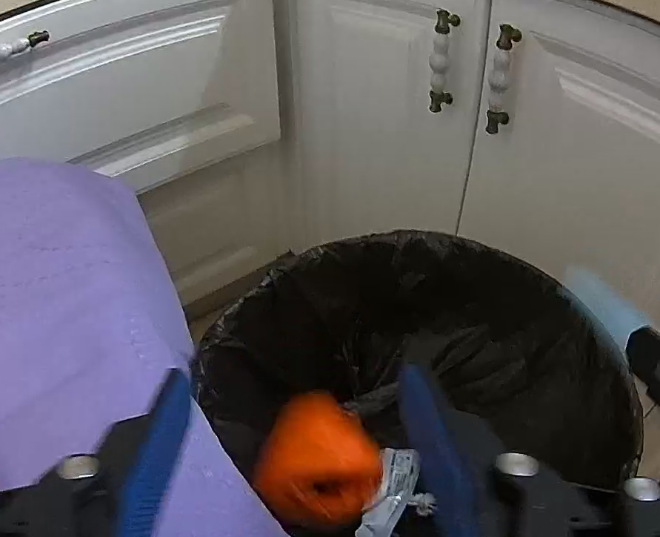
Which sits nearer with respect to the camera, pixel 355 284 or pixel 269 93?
pixel 355 284

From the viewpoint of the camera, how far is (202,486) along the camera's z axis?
13.0cm

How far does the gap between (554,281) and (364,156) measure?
0.410m

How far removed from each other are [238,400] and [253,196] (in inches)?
24.19

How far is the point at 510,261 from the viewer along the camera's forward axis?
0.321 meters

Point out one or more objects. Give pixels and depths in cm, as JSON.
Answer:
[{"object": "black-lined bin", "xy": [475, 285], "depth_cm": 34.2}, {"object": "purple-covered table", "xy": [10, 285], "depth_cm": 19.7}]

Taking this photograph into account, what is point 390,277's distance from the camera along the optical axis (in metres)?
0.357

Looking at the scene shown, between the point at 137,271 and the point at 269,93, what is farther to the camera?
the point at 269,93

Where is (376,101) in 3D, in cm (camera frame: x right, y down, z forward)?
(6.5, -22.3, 58.2)

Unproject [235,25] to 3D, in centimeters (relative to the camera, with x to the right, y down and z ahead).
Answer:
(-13.2, -35.3, 58.3)

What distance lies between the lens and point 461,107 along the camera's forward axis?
0.480 metres

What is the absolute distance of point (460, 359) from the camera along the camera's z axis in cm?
35.4

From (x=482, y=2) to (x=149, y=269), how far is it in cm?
40.1

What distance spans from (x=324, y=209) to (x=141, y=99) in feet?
1.232

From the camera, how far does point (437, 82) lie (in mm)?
457

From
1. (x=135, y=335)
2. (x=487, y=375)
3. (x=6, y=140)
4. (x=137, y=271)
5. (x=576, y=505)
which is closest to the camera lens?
(x=576, y=505)

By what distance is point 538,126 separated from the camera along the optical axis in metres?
0.416

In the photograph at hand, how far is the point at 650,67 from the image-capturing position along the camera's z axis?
11.30 inches
